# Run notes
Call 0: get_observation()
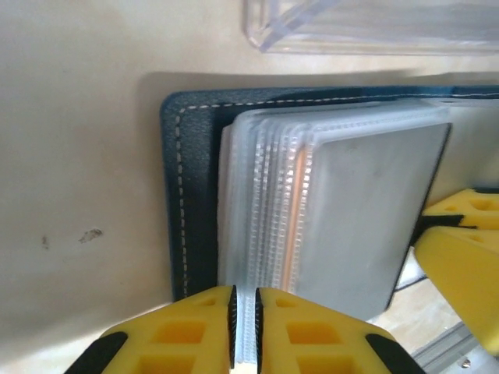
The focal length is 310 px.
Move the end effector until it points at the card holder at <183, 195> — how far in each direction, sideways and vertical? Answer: left by 0.7 inches; up by 1.4 inches
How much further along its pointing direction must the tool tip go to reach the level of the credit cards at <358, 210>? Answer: 0.6 inches
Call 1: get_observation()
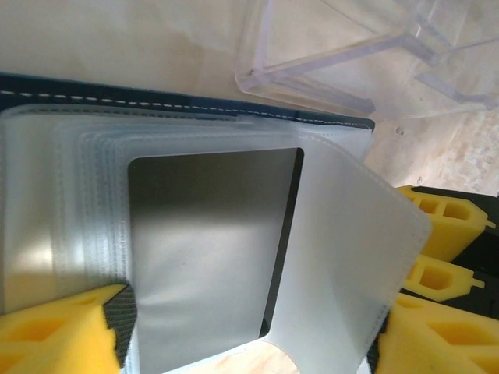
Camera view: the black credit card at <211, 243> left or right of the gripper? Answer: left
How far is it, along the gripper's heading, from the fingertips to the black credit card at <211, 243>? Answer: 0.6 inches
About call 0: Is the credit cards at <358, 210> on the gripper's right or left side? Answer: right
